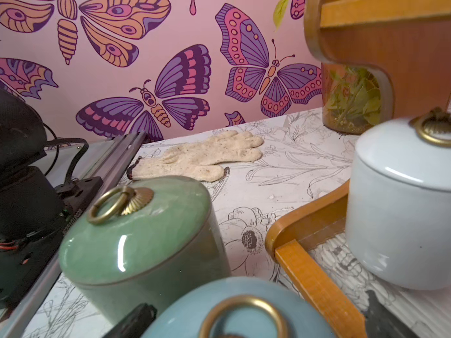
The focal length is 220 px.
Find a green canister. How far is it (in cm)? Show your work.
Location: (142, 252)
Edges: (123, 186), (156, 308)
Span in the image = √((156 − 123)² + (308 − 186)²) = 126 px
True span ≈ 6.1 cm
Depth = focal length × true span / span in the image = 220 × 6.1 / 126 = 10.7 cm
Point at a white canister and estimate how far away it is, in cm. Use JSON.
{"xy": [439, 173], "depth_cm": 9.8}
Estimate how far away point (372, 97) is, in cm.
32.9
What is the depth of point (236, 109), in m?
0.547
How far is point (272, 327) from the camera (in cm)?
6.7
